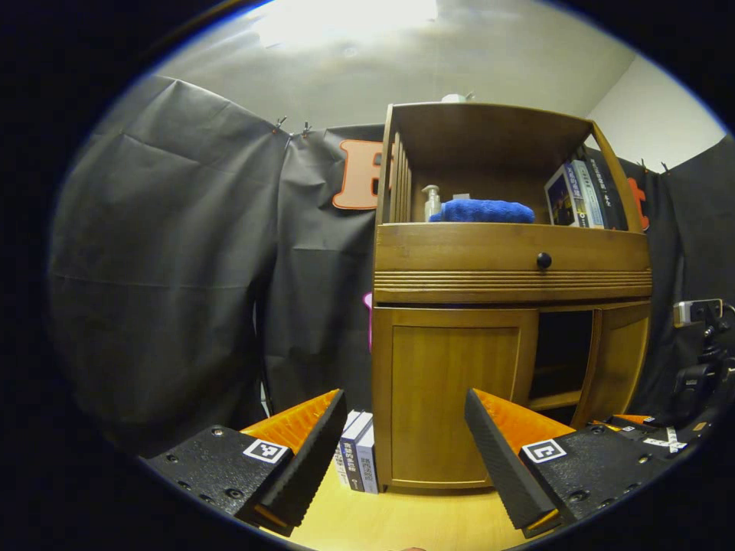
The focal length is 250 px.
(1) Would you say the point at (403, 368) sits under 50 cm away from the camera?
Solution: Yep.
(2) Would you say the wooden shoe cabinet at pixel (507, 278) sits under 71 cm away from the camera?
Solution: Yep.
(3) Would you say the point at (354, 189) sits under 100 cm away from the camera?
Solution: Yep.
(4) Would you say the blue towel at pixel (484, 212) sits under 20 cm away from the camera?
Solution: Nope.
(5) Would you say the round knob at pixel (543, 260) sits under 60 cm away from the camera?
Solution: Yep.
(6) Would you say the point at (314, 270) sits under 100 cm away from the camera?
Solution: Yep.
